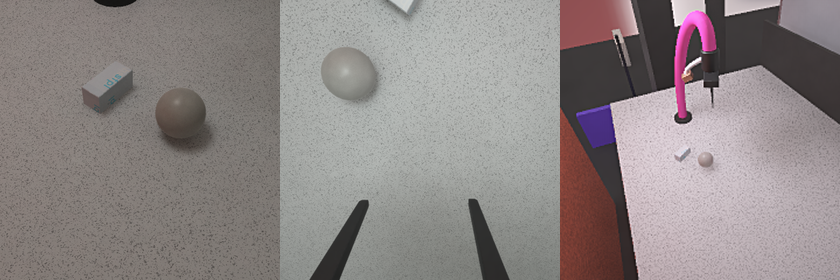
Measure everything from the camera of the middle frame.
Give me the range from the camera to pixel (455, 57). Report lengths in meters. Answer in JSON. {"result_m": 0.31}
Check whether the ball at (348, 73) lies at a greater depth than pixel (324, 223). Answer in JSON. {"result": false}
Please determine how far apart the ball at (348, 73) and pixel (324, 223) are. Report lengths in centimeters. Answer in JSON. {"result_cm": 30}
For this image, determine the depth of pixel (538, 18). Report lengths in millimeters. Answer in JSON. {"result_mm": 282}
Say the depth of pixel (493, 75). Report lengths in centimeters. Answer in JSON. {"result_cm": 31}
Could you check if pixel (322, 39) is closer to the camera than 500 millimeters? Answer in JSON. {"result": true}
